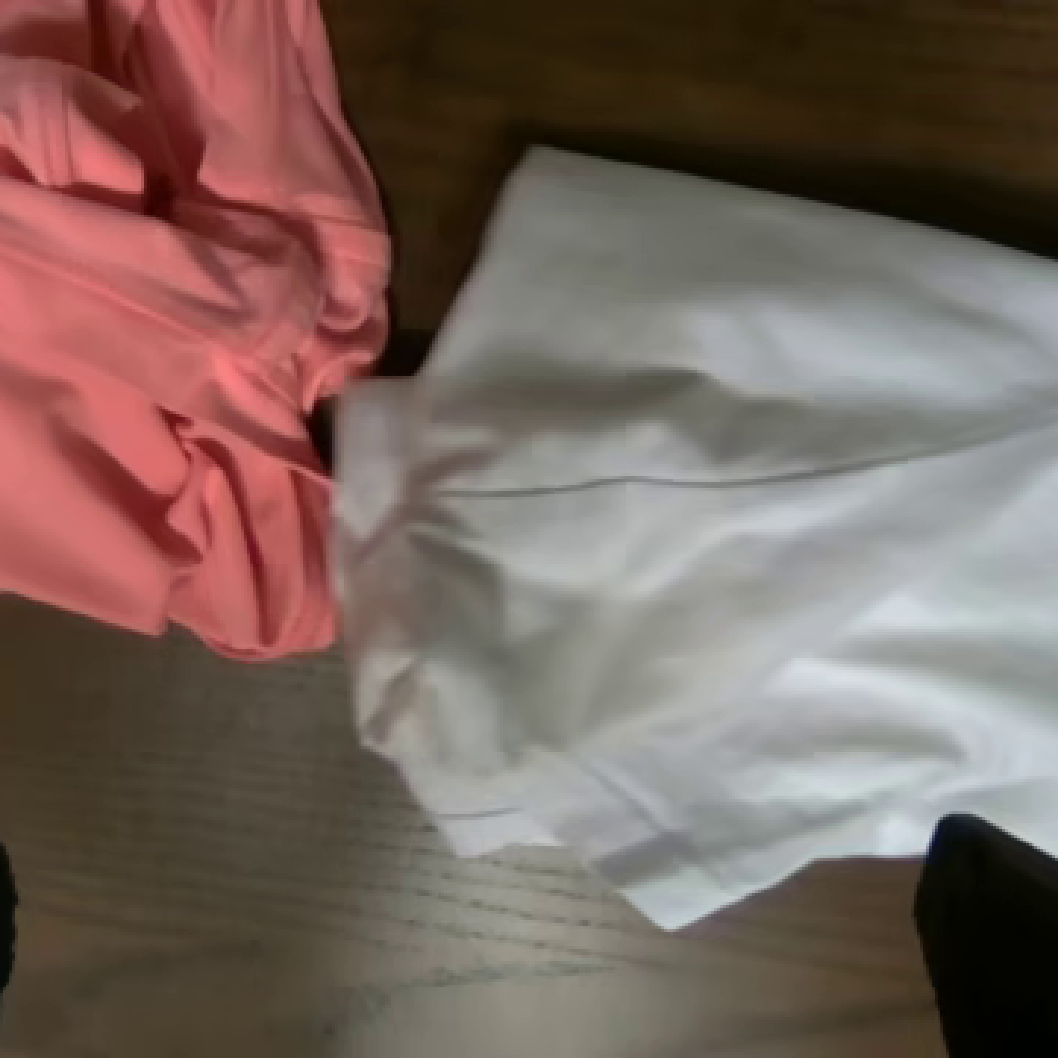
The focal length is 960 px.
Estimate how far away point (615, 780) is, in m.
0.22
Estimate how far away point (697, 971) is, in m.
0.29
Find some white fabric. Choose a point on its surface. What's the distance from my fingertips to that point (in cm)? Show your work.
Where the fingertips would meet: pixel (435, 868), depth ~ 9.5 cm
White fabric: pixel (859, 512), depth ~ 21.6 cm
Forward = object depth - fingertip depth = 21.6 - 9.5 = 12.1 cm
Right of the fingertips ~ 9.5 cm
Down from the fingertips ~ -3.8 cm
Straight-line distance = sqrt(forward**2 + right**2 + down**2) = sqrt(12.1**2 + 9.5**2 + (-3.8)**2) = 15.8 cm
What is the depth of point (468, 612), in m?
0.21
